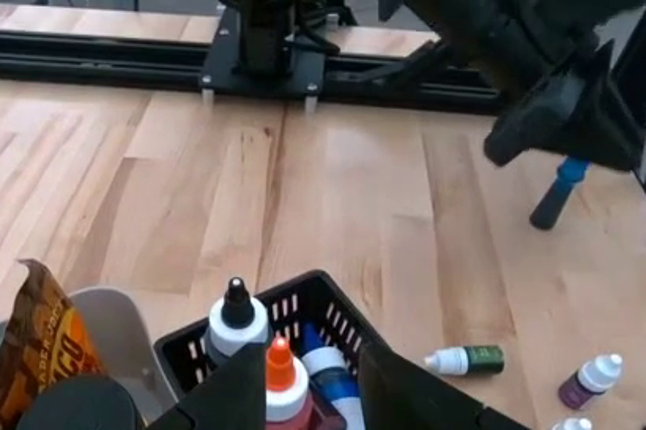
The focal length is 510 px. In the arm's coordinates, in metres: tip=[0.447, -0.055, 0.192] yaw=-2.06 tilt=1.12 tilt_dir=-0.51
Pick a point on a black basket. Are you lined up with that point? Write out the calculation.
Black basket: pixel (304, 292)
Going straight down, the gripper lands: below the image
Gap right in the image ≈ 0.015 m
Gap up in the image ≈ 0.152 m
Image right, in the arm's axes = (cos(yaw), sin(yaw)) = (cos(-2.06), sin(-2.06)) = (-0.470, -0.883)
Image up, in the arm's axes = (-sin(yaw), cos(yaw)) = (0.883, -0.470)
Move = gap right · image right + gap up · image up = 0.015 · (-0.470, -0.883) + 0.152 · (0.883, -0.470) = (0.127, -0.085) m
Target = tip + move = (0.447, -0.055) + (0.127, -0.085) = (0.574, -0.140) m
Length of the move = √(0.127² + (-0.085)²) = 0.153 m
Lined up (within 0.02 m)? 0.153 ≥ 0.02, so no
